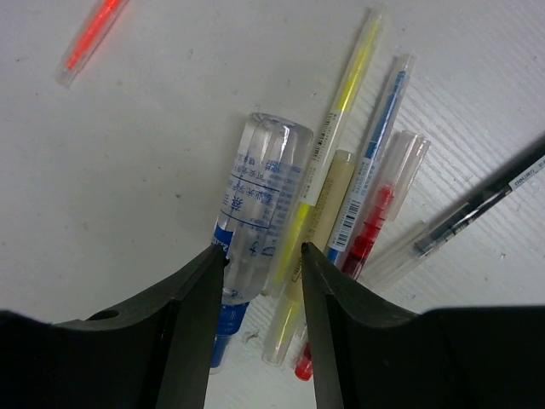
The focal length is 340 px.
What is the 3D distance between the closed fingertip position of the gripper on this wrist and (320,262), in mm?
40

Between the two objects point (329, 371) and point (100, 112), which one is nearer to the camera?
point (329, 371)

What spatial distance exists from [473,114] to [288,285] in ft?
0.416

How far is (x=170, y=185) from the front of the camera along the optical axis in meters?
0.179

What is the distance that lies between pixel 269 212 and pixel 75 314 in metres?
0.134

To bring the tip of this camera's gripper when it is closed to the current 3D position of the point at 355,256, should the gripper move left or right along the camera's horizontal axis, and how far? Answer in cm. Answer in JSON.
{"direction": "right", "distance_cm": 4.7}

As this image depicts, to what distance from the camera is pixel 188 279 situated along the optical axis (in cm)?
10.0

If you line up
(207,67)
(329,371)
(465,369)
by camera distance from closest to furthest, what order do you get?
(465,369) → (329,371) → (207,67)

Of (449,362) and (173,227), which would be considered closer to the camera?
(449,362)

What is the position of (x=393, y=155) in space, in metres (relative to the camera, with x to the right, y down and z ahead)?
(0.060, -0.026, 0.168)

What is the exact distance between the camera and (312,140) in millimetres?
170

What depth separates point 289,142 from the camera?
0.150 m

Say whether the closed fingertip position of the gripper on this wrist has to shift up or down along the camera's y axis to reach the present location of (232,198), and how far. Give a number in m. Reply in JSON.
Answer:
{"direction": "up", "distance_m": 0.023}

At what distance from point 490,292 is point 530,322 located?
173 millimetres

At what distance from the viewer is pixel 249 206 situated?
5.96 inches

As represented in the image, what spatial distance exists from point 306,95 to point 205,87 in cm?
5.1

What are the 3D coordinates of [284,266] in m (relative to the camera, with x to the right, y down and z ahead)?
(0.006, 0.031, 0.177)

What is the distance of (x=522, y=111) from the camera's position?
162 mm

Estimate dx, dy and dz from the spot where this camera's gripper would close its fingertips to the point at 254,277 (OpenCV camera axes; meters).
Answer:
(-0.004, 0.014, 0.012)

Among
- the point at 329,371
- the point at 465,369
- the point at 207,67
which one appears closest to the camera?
the point at 465,369

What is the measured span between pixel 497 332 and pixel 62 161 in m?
0.206

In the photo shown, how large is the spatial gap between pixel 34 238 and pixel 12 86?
0.271 ft

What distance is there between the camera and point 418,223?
0.567 ft

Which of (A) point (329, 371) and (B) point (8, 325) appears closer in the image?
(B) point (8, 325)

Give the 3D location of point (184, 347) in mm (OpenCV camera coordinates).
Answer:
(-22, 34, 81)

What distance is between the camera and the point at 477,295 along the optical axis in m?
0.177

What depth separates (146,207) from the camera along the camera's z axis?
0.182 m
